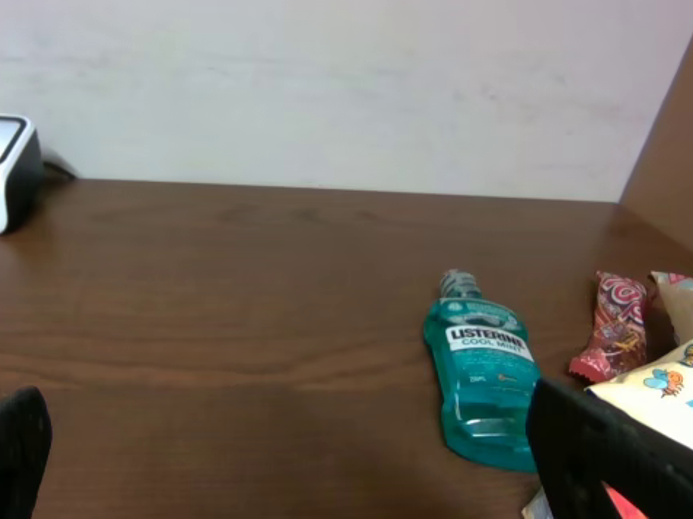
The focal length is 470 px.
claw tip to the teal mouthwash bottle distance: 25cm
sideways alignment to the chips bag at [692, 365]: right 24cm
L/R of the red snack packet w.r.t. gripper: right
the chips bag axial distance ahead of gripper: 15cm
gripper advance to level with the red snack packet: 26cm
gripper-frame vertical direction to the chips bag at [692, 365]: down
